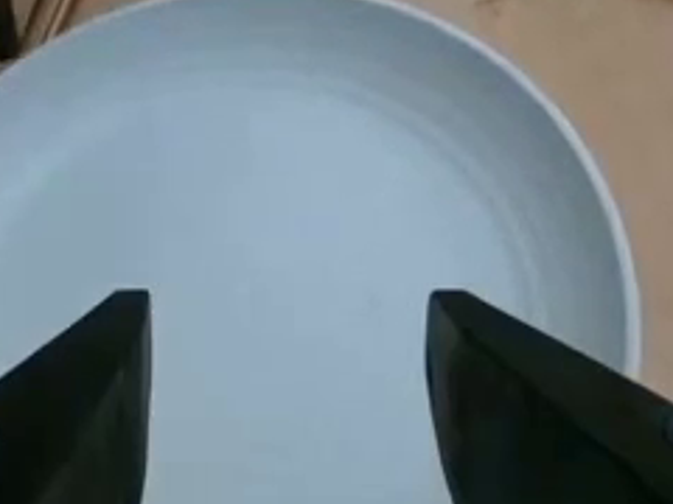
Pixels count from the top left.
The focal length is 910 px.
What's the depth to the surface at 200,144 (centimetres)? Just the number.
26.2
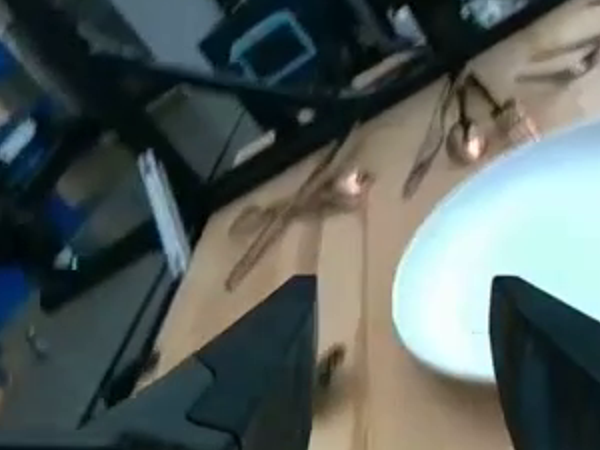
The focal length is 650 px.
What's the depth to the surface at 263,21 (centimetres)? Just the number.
278.8
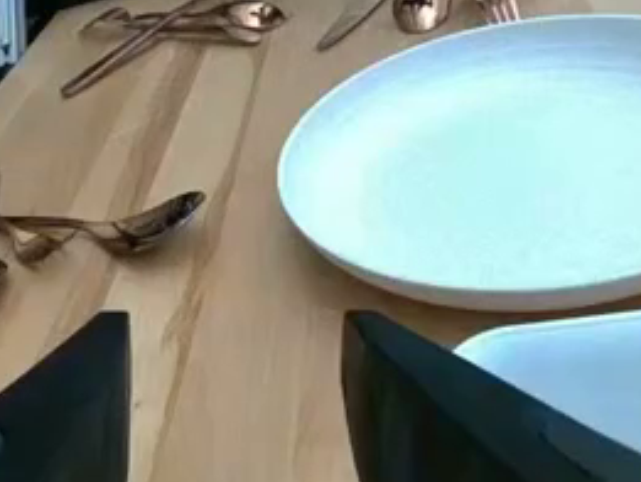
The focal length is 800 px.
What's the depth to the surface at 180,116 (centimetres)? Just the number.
47.7
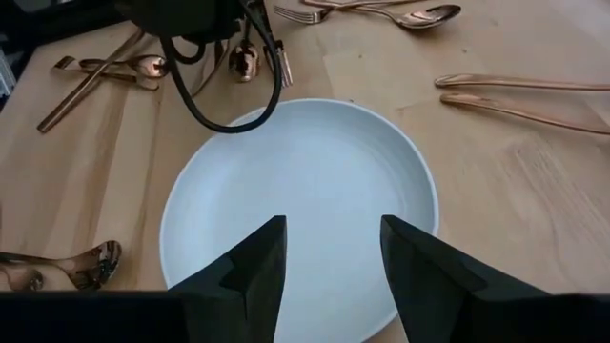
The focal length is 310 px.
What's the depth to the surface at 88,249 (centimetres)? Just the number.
26.0
